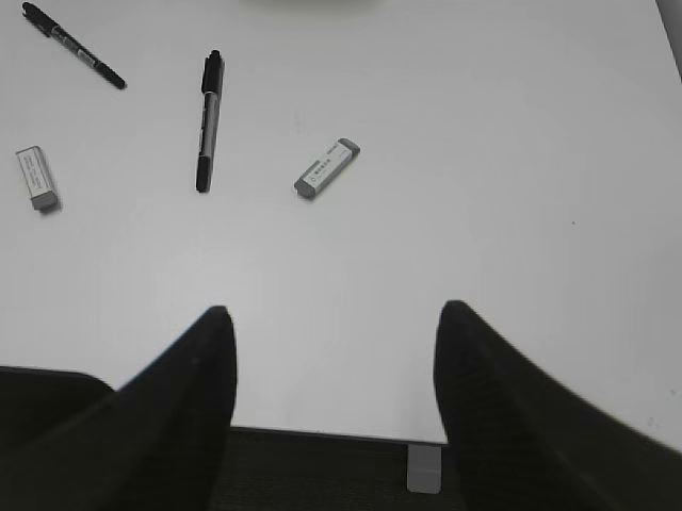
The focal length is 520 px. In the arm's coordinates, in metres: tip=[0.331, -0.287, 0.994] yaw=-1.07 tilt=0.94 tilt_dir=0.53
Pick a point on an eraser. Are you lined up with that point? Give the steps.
Eraser: pixel (32, 159)
Where the gripper would land if it went straight down: (342, 455)
Gap right in the picture ≈ -0.225 m
Gap up in the picture ≈ 0.203 m
Picture right, in the arm's axes = (cos(yaw), sin(yaw)) = (cos(-1.07), sin(-1.07)) = (0.480, -0.877)
Picture up, in the arm's axes = (-sin(yaw), cos(yaw)) = (0.877, 0.480)
Move = gap right · picture right + gap up · picture up = -0.225 · (0.480, -0.877) + 0.203 · (0.877, 0.480) = (0.070, 0.295) m
Goal = tip + move = (0.331, -0.287) + (0.070, 0.295) = (0.401, 0.008) m
Distance to move = √(0.070² + 0.295²) = 0.303 m
Lined up (within 0.02 m)? 0.303 ≥ 0.02, so no
